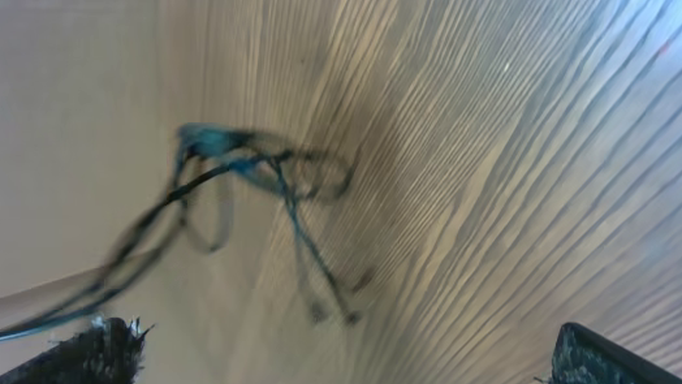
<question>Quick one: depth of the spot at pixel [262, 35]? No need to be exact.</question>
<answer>42 cm</answer>
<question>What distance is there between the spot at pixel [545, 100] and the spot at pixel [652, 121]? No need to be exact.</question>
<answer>5 cm</answer>
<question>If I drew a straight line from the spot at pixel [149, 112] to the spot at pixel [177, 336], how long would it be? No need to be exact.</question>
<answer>58 cm</answer>
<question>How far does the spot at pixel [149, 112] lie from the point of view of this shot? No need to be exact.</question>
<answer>77 cm</answer>
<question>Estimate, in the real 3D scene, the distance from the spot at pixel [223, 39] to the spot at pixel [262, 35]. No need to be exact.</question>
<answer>9 cm</answer>
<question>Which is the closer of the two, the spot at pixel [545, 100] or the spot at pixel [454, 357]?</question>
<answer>the spot at pixel [545, 100]</answer>
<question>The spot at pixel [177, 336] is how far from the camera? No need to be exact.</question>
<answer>106 cm</answer>
